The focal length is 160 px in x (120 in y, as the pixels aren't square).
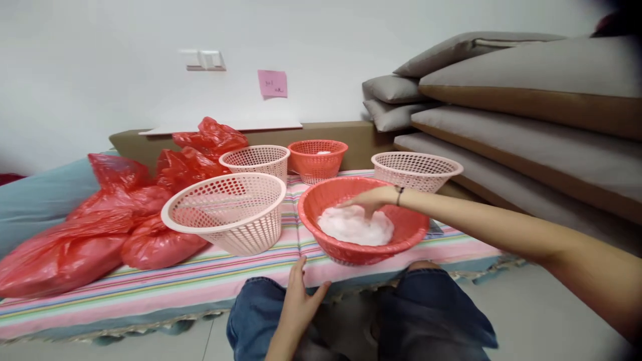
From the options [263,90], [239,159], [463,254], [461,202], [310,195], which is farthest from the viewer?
[263,90]

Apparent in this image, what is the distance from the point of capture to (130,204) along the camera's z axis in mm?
633

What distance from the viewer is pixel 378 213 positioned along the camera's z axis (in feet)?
1.620

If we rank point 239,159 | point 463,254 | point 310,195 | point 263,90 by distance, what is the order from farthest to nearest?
point 263,90 → point 239,159 → point 463,254 → point 310,195

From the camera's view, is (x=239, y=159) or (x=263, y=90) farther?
(x=263, y=90)

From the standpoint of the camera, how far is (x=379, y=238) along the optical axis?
1.399ft

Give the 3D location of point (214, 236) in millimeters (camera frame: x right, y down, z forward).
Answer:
(-318, 233, 511)

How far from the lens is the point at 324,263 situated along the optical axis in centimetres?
49.5

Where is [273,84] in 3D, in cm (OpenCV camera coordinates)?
(-21.6, -68.1, 85.0)

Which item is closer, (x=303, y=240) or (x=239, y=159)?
(x=303, y=240)

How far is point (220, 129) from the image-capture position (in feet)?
2.290

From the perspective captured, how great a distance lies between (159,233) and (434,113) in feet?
3.523

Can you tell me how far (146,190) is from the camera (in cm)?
68.0

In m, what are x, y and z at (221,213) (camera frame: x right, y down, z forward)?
(-0.339, 0.153, 0.585)

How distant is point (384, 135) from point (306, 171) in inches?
24.64

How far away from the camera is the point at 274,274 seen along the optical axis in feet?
1.597

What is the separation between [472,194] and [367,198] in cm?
58.3

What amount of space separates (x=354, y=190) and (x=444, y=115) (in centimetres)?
51.4

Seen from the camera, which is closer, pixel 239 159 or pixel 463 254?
pixel 463 254

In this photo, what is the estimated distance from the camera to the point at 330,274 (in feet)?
1.553

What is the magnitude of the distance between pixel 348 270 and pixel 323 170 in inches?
20.61

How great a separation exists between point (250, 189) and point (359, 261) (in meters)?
0.445

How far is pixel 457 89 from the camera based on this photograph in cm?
52.6
